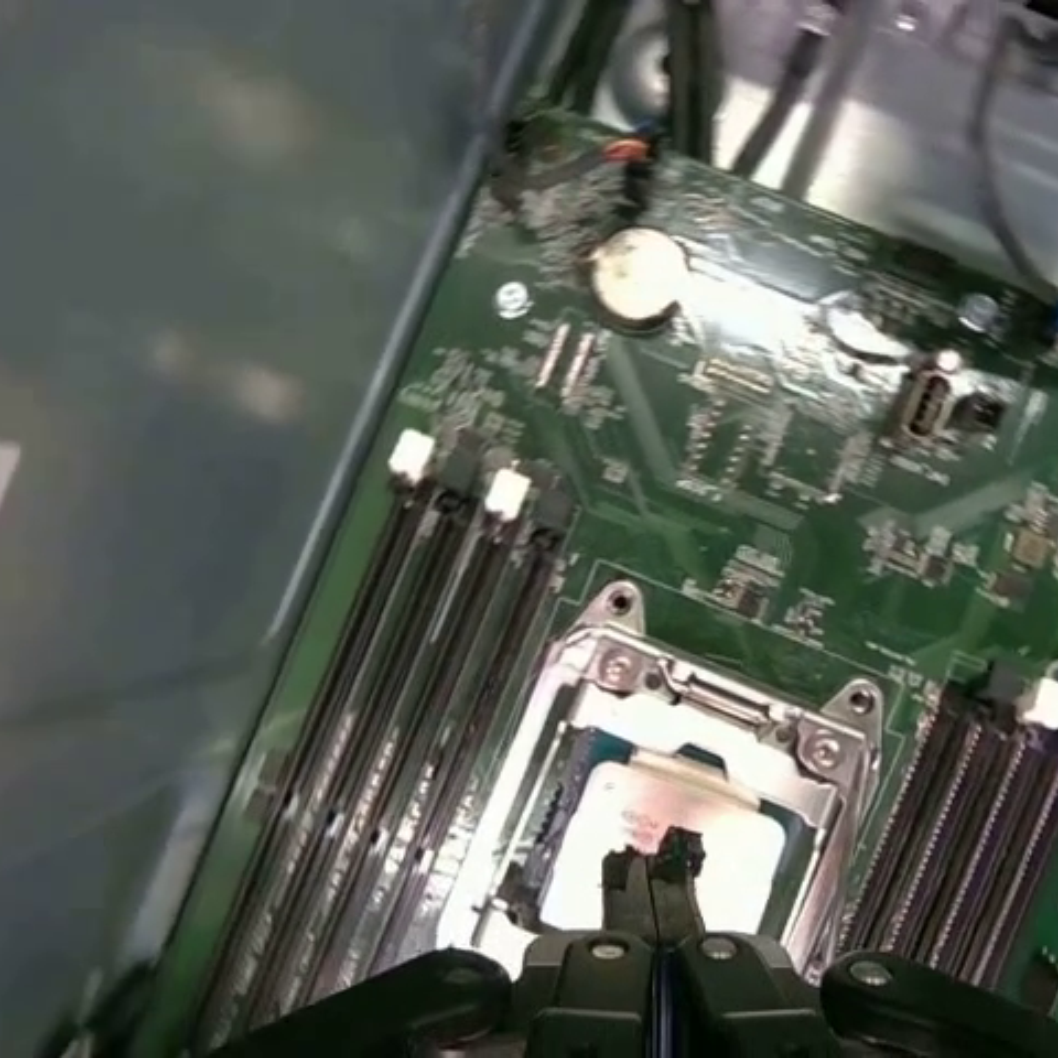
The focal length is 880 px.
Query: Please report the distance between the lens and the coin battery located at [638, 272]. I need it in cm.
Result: 18.7 cm
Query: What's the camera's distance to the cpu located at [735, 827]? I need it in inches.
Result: 7.1 in
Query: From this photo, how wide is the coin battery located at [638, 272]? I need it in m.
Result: 0.021 m
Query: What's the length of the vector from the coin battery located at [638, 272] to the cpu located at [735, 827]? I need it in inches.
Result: 4.7 in
